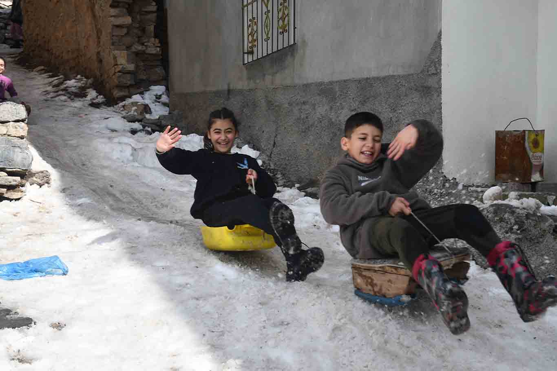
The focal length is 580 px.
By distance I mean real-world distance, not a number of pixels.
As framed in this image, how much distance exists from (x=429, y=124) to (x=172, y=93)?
6.43m

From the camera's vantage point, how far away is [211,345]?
8.02 feet

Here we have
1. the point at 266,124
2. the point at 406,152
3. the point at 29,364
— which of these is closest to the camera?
the point at 29,364

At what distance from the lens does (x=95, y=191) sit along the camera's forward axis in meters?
5.11

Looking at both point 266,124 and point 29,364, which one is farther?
point 266,124

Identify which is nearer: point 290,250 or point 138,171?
point 290,250

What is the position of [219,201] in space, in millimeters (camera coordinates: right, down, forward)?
(-365, 100, 3615)

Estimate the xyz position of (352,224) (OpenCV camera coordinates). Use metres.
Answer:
(0.36, 0.19, 2.80)

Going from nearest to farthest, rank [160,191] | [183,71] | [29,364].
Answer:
[29,364], [160,191], [183,71]

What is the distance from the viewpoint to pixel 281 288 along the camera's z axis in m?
3.08

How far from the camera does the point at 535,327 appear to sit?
2.84m

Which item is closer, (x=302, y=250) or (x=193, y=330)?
(x=193, y=330)

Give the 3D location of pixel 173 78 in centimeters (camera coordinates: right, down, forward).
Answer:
(-158, -162, 874)

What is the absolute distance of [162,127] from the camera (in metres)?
8.09

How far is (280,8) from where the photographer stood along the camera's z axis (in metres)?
6.14

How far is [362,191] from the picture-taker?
282 cm

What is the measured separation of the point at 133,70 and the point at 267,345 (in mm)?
7042

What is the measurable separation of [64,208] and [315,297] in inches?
99.4

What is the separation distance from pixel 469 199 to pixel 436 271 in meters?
1.96

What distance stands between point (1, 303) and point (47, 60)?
9.62 metres

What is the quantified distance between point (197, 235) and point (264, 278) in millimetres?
949

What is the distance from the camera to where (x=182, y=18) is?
8453 millimetres

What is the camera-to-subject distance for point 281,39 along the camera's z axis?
621 centimetres
